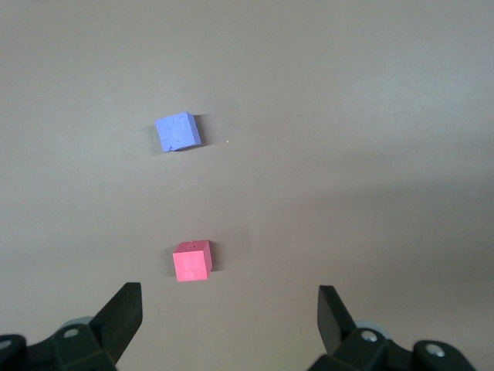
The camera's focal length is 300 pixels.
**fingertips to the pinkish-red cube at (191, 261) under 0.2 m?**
No

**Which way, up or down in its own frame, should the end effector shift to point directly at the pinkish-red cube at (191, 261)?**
Down

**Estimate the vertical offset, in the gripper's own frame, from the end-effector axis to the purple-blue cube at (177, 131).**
0.131 m up

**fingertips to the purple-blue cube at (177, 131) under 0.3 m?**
No

